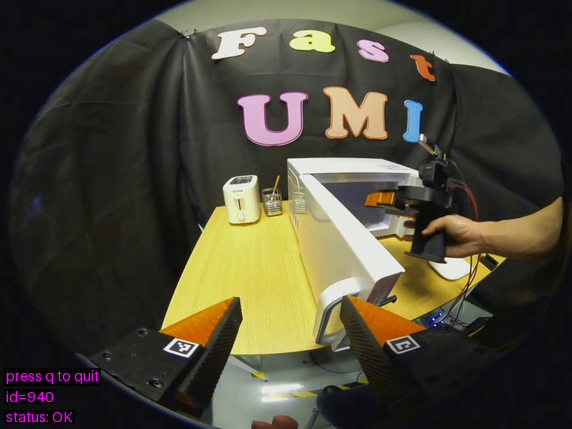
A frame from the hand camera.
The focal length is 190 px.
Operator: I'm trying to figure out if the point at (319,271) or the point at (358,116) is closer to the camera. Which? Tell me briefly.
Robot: Pretty sure it's the point at (319,271).
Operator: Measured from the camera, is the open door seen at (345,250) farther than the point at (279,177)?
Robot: No.
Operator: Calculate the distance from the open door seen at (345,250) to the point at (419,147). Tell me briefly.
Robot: Roughly 111.2cm in a straight line.
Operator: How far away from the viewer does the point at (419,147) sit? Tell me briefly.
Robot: That's 86.3cm.
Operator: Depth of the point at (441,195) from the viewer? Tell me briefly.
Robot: It's roughly 22.9cm from the lens.
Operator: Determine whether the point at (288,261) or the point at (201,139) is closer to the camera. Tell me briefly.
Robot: The point at (288,261) is closer to the camera.
